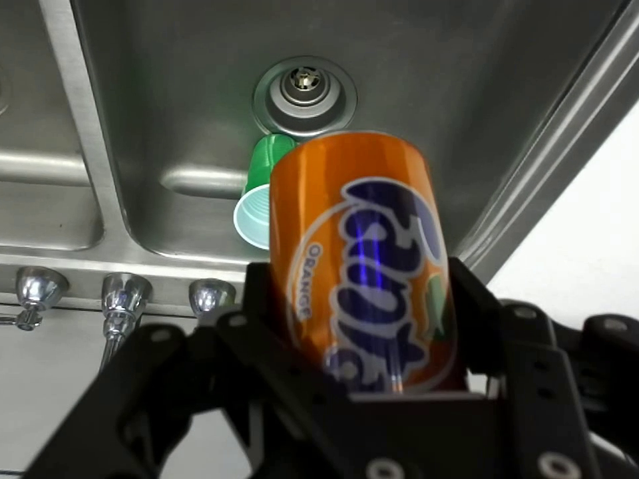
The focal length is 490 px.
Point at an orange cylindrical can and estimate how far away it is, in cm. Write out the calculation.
Location: (357, 245)
Endpoints: (272, 280), (446, 253)
Apparent span = √((446 - 272)² + (280 - 253)²) = 176 px
Actual span ≈ 5.1 cm
Depth = focal length · actual span / apparent span = 490 · 5.1 / 176 = 14.2 cm
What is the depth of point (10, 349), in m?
0.61
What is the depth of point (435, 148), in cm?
54.7
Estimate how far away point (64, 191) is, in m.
0.59
